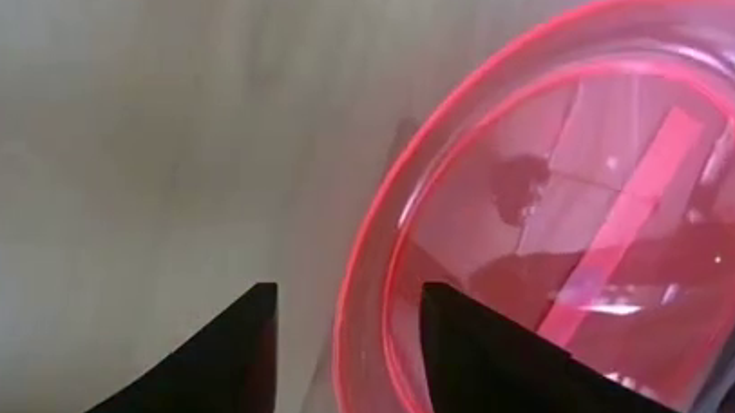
### Tell me the distance from the viewpoint to pixel x=603, y=227.
181 millimeters

### Is pixel x=303, y=305 nearer to the camera than pixel x=569, y=212, or the other way round?
pixel x=303, y=305

### Find the depth of pixel x=397, y=243.
157 millimeters

### please estimate depth for pixel x=143, y=258
130 millimeters

